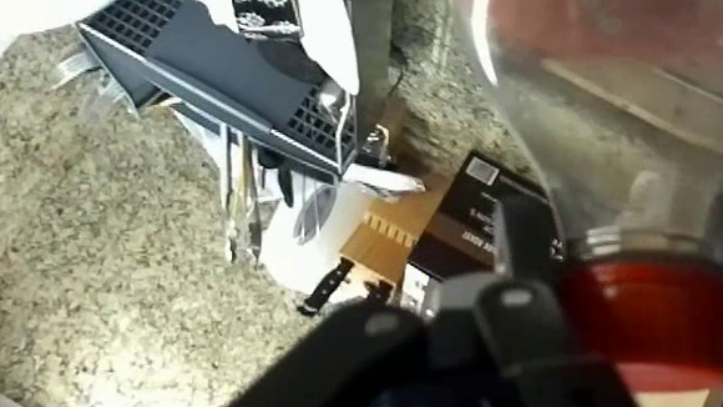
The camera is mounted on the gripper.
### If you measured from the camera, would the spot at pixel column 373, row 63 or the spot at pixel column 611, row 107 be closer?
Looks like the spot at pixel column 611, row 107.

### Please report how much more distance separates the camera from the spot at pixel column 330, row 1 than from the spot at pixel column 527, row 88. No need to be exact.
61cm, approximately.

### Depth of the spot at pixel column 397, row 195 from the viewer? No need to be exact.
I'd estimate 130cm.

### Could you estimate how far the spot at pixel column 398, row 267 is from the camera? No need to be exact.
About 128cm.

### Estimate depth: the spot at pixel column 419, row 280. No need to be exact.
118cm, roughly.

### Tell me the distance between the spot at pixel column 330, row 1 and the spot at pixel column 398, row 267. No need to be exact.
Close to 59cm.

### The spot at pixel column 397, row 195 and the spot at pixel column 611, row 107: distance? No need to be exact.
Around 115cm, point to point.

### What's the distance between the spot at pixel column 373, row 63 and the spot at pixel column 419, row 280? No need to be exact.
Best guess: 34cm.

